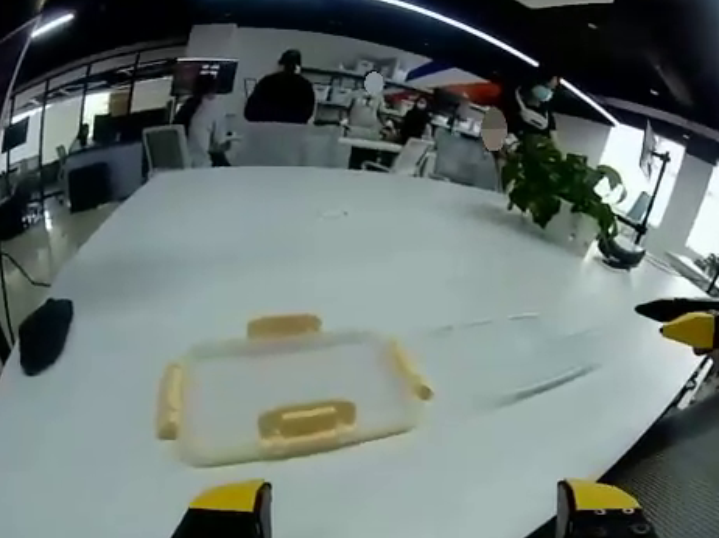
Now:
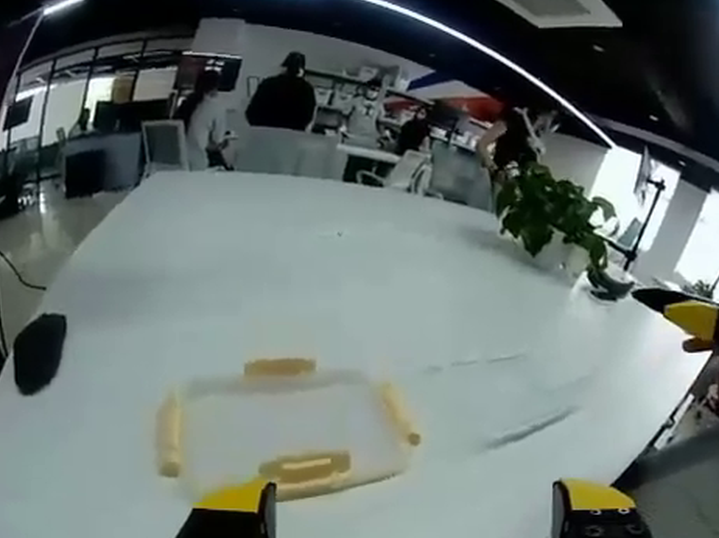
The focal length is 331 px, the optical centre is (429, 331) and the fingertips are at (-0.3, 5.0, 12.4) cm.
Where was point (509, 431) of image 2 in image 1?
[523, 388]
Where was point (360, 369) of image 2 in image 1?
[366, 329]
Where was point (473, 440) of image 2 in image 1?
[486, 396]
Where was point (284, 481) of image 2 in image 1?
[285, 437]
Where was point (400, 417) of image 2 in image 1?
[410, 371]
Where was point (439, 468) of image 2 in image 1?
[451, 425]
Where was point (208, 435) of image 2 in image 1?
[210, 395]
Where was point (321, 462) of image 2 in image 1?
[324, 411]
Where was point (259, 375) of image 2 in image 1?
[263, 336]
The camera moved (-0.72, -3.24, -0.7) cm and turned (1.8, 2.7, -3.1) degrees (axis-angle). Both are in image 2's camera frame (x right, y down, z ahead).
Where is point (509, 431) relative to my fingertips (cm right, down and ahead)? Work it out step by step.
Match in image 1: (523, 388)
Lens distortion: too large to triangulate
Depth by eye ≈ 31.2 cm
Right of the camera ≈ 8.0 cm
Down from the camera ≈ 10.0 cm
Offset = (right, down, depth) - fingertips = (8.0, 10.0, 31.2) - (-0.3, 5.0, 12.4) = (8.3, 5.0, 18.8) cm
Between the fingers? no
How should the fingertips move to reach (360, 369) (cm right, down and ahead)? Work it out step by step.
Match in image 1: (366, 329)
Lens distortion: small
Corrected for the turn = (366, 329) rotated by (-1.8, -2.7, 3.1) degrees = (350, 336)
Disparity in y = 336 - 369 = -33 px
Pixels from centre = 336 - 331 = 5 px
Depth = (focal length · move down - pixels from centre · move ahead) / disparity = (331 · (-3.24) - 5 · (-0.7)) / (-33) = (-1072.44 - (-3.5)) / (-33) = -1068.94 / (-33) = 32.4 cm
Right of the camera ≈ -6.9 cm
Down from the camera ≈ 3.8 cm
Offset = (right, down, depth) - fingertips = (-6.9, 3.8, 32.4) - (-0.3, 5.0, 12.4) = (-6.6, -1.2, 20.0) cm
Between the fingers? no
